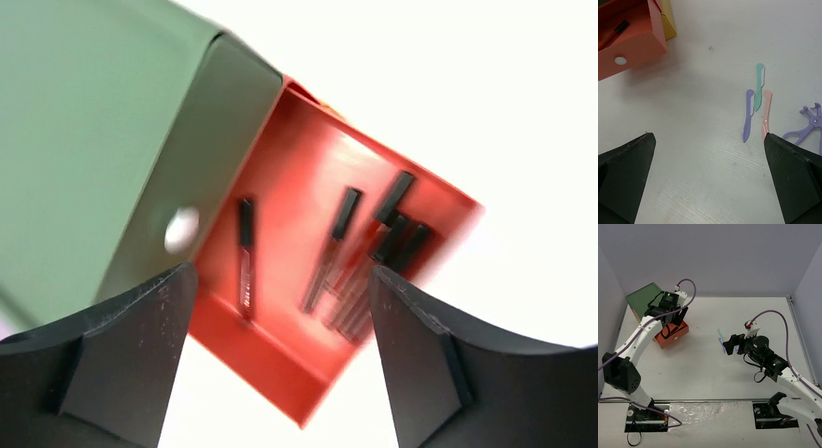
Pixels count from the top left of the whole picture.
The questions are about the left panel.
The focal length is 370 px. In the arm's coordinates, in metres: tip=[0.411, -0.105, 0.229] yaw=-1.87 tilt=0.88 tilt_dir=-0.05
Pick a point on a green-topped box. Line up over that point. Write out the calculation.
Green-topped box: pixel (84, 140)
Spot straight below the gripper: (340, 246)
Offset right in the picture ≈ -0.095 m
Offset up in the picture ≈ 0.058 m
Picture right, in the arm's axes = (cos(yaw), sin(yaw)) = (cos(-1.87), sin(-1.87)) = (-0.295, -0.956)
Picture up, in the arm's axes = (-sin(yaw), cos(yaw)) = (0.956, -0.295)
Move = offset right × picture right + offset up × picture up = -0.095 × (-0.295, -0.956) + 0.058 × (0.956, -0.295) = (0.083, 0.074) m
Goal = tip + move = (0.411, -0.105) + (0.083, 0.074) = (0.494, -0.031) m
Length of the move = √(0.083² + 0.074²) = 0.111 m
Lined up already (within 0.02 m)? 0.111 ≥ 0.02, so no
